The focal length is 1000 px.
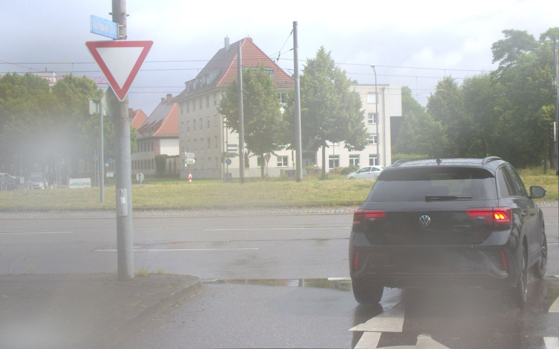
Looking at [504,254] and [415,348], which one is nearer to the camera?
[415,348]

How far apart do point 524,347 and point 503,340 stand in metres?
0.21

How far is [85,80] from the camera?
1203cm

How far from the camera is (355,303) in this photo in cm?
984

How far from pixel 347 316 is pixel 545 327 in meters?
1.87

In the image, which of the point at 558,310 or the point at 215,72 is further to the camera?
the point at 215,72

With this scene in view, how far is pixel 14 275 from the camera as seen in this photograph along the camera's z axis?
1324 cm

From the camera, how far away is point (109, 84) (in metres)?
12.4

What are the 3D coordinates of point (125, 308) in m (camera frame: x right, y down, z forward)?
(-1.50, 1.35, 9.81)

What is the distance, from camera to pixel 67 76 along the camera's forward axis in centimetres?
1194

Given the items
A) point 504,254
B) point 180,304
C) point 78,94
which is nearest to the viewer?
point 504,254

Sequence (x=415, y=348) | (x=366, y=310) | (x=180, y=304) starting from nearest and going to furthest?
(x=415, y=348)
(x=366, y=310)
(x=180, y=304)

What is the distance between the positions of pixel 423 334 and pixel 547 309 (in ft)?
3.82

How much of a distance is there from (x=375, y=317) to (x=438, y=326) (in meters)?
0.62

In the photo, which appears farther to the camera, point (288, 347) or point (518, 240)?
point (518, 240)

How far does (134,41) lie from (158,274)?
117 inches

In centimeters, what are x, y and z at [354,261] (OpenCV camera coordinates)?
(75, 88, 970)

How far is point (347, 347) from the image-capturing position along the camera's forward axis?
9.71 m

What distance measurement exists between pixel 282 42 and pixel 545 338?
190 inches

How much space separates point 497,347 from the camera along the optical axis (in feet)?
29.3

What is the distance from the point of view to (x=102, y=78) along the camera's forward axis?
12341mm

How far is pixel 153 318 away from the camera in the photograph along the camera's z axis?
963 centimetres

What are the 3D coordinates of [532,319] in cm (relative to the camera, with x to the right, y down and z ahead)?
(238, 138, 931)
